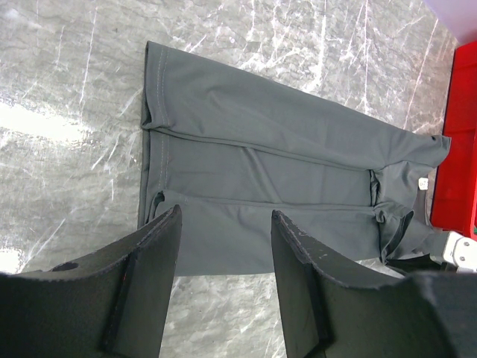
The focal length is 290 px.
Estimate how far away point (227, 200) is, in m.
0.335
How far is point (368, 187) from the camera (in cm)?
48.4
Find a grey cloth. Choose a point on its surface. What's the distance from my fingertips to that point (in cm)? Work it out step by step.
Where the fingertips would meet: at (225, 215), depth: about 14.9 cm
Grey cloth: at (241, 145), depth: about 34.0 cm
Ahead = object depth - fingertip depth = 34.0 - 14.9 = 19.1 cm
Right of the fingertips: about 1.0 cm
Down from the fingertips: about -5.8 cm
Total distance = sqrt(ahead^2 + right^2 + down^2) = sqrt(19.1^2 + 1.0^2 + (-5.8)^2) = 20.0 cm
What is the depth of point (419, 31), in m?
0.560
